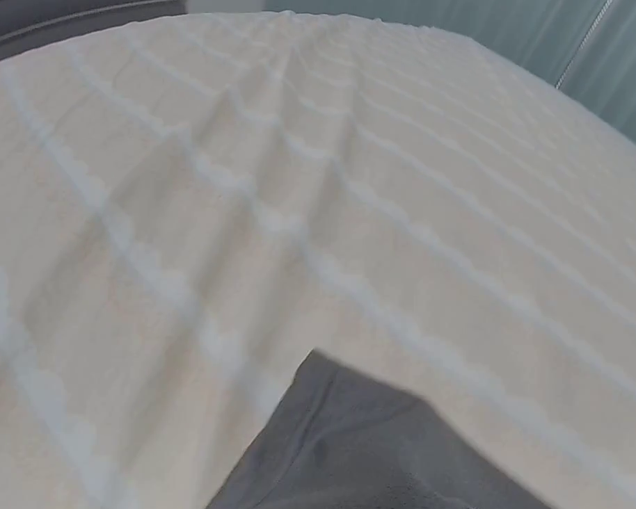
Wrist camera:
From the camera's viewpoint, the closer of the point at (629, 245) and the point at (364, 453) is the point at (364, 453).
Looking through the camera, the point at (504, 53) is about 126.5 centimetres away.
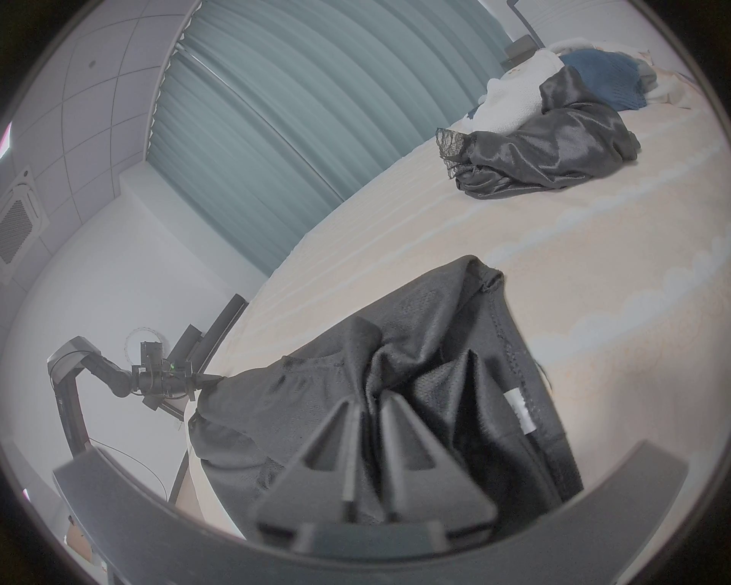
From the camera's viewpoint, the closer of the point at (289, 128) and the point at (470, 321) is the point at (470, 321).
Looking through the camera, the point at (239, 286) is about 222.2 centimetres away.
